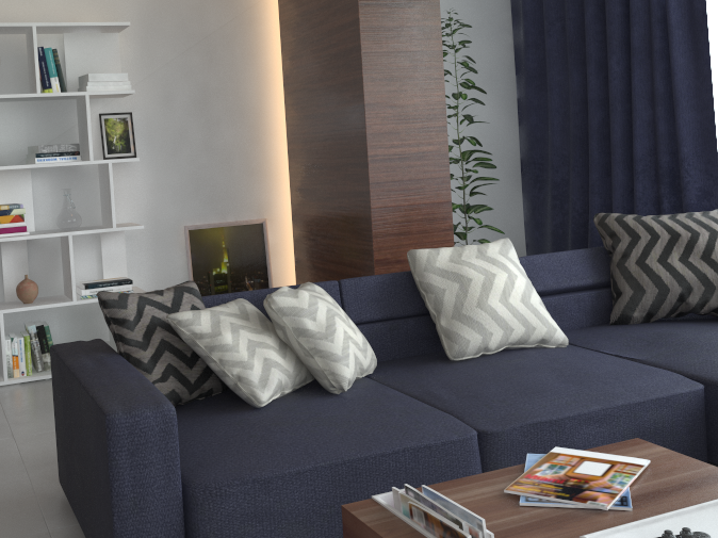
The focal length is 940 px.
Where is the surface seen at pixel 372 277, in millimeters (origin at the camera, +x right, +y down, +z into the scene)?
(48, 29, 3523)

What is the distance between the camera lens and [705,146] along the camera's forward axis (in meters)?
4.79

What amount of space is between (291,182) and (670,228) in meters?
2.30

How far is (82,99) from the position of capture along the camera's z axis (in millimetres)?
4818

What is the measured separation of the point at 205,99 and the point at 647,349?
9.69 feet

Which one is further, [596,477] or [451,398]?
[451,398]

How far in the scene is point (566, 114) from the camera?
225 inches

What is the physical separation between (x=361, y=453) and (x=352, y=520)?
504 mm

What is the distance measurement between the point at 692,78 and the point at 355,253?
1.93 metres

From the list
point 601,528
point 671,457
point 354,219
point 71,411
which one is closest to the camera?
point 601,528

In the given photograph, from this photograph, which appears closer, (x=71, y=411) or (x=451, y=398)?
(x=71, y=411)

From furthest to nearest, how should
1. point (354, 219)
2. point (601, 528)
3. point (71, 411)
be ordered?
point (354, 219) → point (71, 411) → point (601, 528)

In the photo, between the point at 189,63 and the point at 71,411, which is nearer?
the point at 71,411

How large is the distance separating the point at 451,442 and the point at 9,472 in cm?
173

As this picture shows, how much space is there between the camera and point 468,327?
3.36 meters

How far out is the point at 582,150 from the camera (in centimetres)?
561

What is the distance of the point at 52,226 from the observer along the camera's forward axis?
198 inches

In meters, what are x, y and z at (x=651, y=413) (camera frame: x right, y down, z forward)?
(0.87, 0.43, 2.91)

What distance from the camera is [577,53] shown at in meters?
5.52

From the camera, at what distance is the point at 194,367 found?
9.87 ft

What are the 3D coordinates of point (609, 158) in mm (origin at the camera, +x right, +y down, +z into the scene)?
(1441, -641, 5457)

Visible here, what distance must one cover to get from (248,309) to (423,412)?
2.30ft

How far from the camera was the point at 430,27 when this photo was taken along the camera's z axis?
4.61 m
